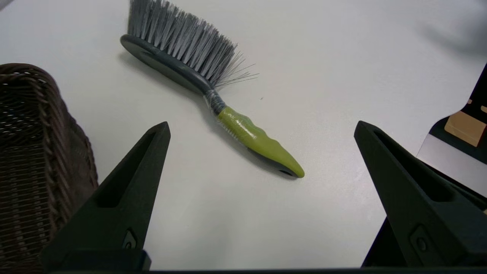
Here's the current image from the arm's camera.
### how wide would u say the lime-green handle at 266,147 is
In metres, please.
0.024 metres

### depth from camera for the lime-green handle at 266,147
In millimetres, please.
270 millimetres

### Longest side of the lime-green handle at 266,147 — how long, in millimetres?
116 millimetres

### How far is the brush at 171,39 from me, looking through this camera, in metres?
0.290 metres

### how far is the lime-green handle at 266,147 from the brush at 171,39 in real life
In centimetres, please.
17.0 centimetres

